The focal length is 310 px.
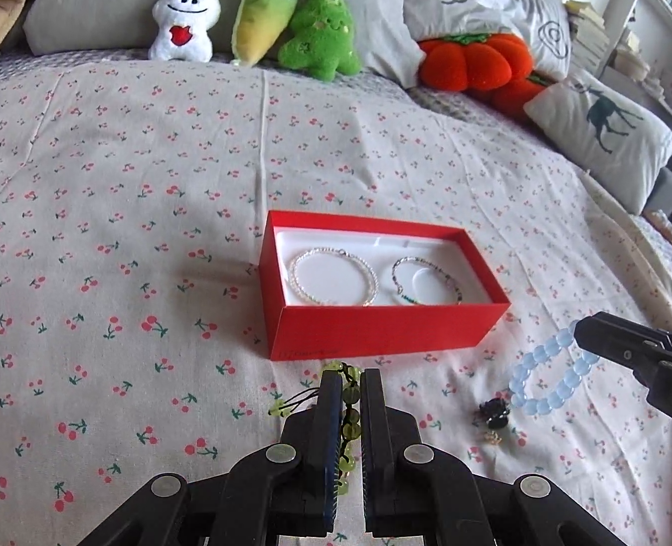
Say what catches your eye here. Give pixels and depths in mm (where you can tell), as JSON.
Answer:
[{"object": "green bead bracelet", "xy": [428, 281]}, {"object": "black hair clip", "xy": [493, 414], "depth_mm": 246}, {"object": "white bead bracelet", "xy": [333, 277]}, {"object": "pale blue bead bracelet", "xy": [551, 376]}, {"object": "red box", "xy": [380, 331], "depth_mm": 248}]

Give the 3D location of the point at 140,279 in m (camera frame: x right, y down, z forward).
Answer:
(-0.144, 0.004, 0.247)

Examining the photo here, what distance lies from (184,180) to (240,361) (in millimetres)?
200

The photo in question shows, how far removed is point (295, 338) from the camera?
232 mm

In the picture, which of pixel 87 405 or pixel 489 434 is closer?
pixel 87 405

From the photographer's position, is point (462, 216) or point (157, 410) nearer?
point (157, 410)

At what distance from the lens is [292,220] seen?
0.918ft

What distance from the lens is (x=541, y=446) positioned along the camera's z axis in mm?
233

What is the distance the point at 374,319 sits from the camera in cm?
23.7

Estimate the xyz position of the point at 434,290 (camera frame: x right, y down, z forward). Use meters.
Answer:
(0.079, 0.014, 0.294)

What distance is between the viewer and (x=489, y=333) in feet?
1.036

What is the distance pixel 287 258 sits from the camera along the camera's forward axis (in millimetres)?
268

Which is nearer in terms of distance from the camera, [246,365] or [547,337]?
[246,365]

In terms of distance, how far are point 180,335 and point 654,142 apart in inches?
40.47

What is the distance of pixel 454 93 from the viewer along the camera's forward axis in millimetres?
850

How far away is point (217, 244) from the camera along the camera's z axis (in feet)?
0.969

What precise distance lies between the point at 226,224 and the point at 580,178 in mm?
670

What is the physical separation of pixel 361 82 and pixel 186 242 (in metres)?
0.581
